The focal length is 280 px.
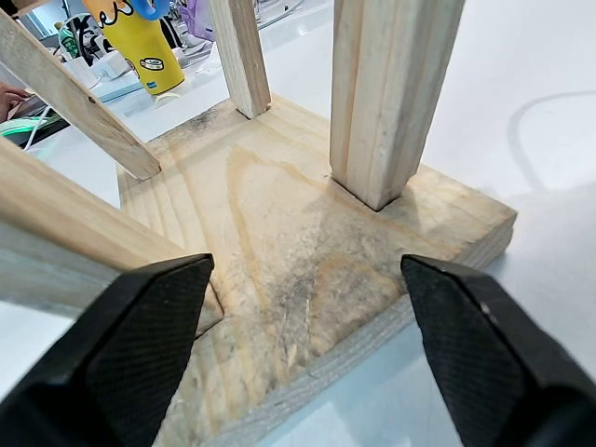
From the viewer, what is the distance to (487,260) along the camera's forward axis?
0.120m

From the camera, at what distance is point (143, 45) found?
1.421 ft

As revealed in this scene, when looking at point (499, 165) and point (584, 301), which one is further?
point (499, 165)

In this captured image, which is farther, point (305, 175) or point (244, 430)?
point (305, 175)

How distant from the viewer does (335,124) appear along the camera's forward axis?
0.132 m

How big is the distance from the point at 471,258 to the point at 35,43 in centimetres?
25.8

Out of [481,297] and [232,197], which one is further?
[232,197]

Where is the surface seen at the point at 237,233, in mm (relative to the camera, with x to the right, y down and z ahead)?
(-33, -4, 140)

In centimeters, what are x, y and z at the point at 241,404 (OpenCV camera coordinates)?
(-2.0, 5.4, 9.3)

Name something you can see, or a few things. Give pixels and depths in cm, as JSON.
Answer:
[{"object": "seat board", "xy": [280, 214], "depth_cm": 14.0}]

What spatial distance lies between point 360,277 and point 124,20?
526mm

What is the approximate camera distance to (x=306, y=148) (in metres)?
0.174

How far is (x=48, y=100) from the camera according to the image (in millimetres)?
173

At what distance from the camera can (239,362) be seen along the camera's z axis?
10.0cm

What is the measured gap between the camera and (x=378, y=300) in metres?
0.097

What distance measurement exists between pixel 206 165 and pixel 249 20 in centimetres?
10.4

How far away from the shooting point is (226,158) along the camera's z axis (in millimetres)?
192

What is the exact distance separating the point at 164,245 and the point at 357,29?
10.6 centimetres
